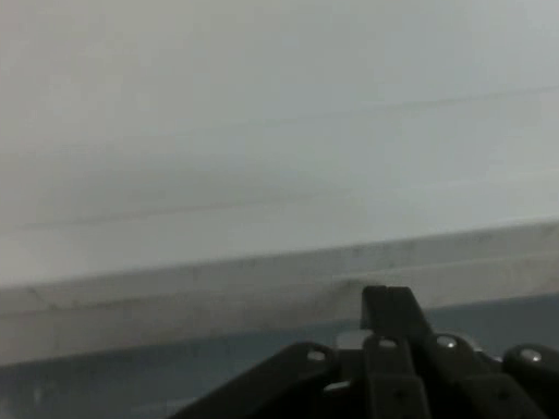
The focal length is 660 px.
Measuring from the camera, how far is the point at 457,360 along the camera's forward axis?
13.0 cm

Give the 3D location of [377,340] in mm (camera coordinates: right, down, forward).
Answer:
(20, 27, 138)

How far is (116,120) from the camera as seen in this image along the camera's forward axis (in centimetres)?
23.7

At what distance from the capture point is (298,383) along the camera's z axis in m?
0.123

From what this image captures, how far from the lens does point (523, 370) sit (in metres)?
0.133

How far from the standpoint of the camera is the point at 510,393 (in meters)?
0.112

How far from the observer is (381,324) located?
0.148 metres

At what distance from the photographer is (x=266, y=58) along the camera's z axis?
9.85 inches

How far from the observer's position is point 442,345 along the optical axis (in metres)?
0.138

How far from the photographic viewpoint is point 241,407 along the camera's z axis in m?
0.114

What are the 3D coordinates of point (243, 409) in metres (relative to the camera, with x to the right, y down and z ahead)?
(-0.006, 0.034, 0.113)

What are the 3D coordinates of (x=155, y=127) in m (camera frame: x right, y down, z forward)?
(-0.044, -0.029, 0.234)
